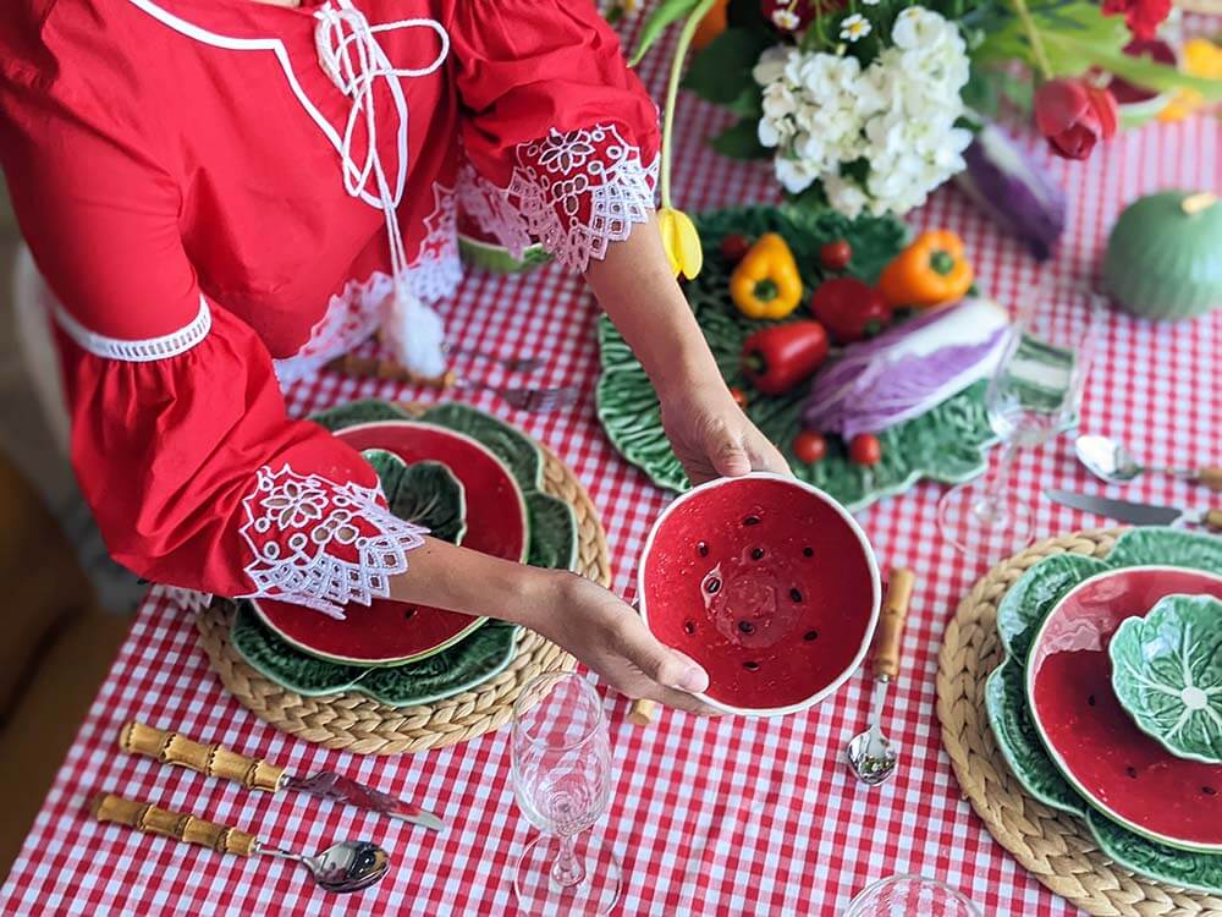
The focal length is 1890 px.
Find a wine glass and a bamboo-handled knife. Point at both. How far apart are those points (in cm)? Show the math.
Wine glass: at (1025, 413), depth ~ 147.0 cm
Bamboo-handled knife: at (265, 773), depth ~ 133.4 cm
Gap in the image plane ~ 62.2 cm
Depth gap = 147.0 - 133.4 = 13.6 cm
Total distance = sqrt(gap in the image plane**2 + depth gap**2) = sqrt(62.2**2 + 13.6**2) = 63.7 cm
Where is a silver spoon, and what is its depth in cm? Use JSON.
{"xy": [232, 840], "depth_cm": 131.1}
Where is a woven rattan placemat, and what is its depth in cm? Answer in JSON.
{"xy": [408, 721], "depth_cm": 135.0}
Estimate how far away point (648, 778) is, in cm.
135.0
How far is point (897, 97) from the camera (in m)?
1.471
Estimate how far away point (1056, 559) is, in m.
1.412
